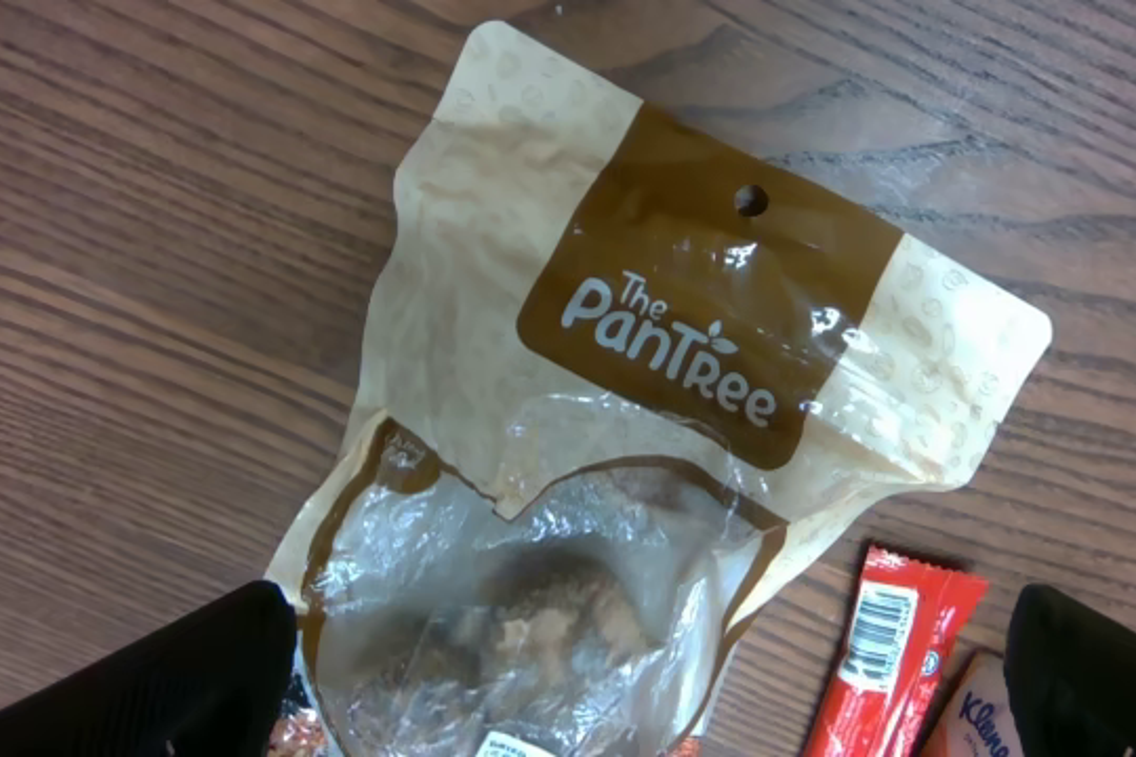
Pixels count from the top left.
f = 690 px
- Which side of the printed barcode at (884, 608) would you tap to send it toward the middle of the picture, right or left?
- right
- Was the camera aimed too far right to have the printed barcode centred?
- no
